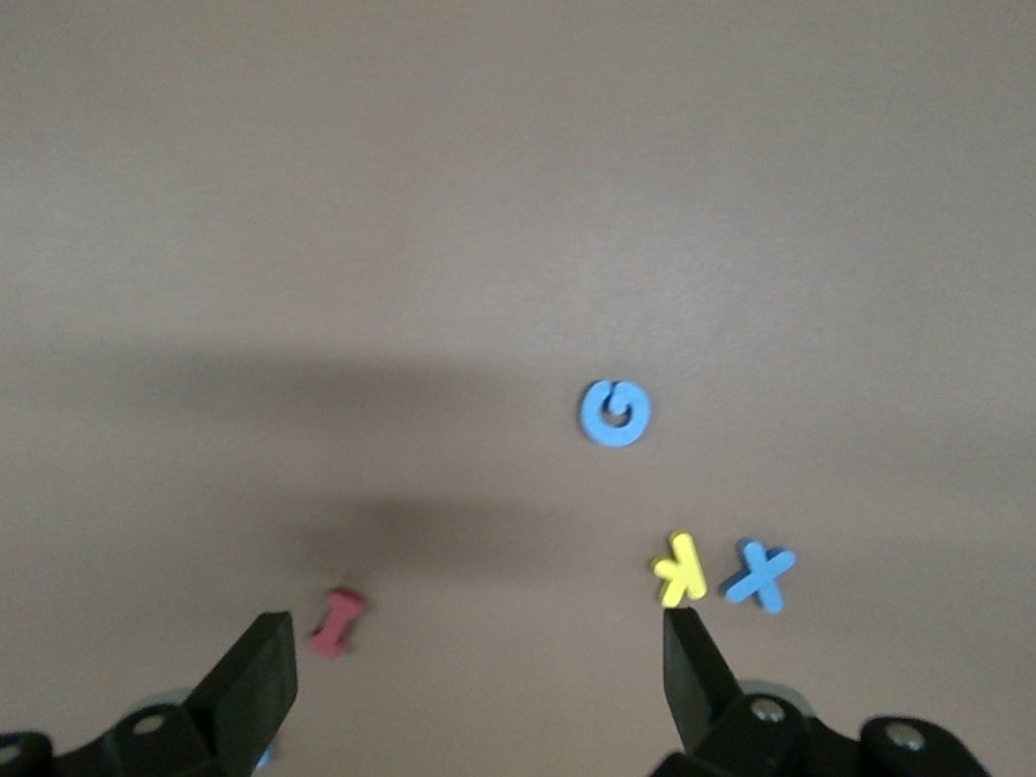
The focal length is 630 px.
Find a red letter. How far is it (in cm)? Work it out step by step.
Location: (339, 620)
Endpoints: (322, 654), (353, 590)
Span in the image = √((353 - 322)² + (654 - 590)²) = 71 px
True span ≈ 3.4 cm
Depth = focal length × true span / span in the image = 630 × 3.4 / 71 = 30.2 cm
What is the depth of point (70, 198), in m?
0.284
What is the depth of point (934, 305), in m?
0.299
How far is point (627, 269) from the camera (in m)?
0.294
